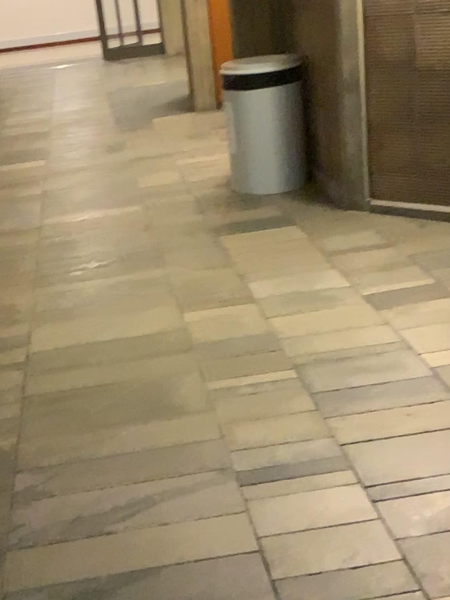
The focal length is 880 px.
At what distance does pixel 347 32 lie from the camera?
414 cm

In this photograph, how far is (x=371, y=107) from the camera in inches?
166

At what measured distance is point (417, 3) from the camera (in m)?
3.90

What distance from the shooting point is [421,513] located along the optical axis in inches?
85.1

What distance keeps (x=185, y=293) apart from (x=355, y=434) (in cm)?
127

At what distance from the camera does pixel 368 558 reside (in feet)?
6.65

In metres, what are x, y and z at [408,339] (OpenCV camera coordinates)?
(0.62, 0.13, 3.04)

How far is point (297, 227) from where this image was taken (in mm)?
4280

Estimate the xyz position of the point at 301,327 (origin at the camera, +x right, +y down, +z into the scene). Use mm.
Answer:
(274, 95, 3212)

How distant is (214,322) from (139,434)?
2.58ft

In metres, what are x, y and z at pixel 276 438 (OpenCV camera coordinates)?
(0.14, 0.39, 2.54)

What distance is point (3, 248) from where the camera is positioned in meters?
4.36

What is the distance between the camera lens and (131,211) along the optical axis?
188 inches

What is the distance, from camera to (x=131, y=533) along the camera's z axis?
218cm

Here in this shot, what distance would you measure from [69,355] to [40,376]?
0.17m
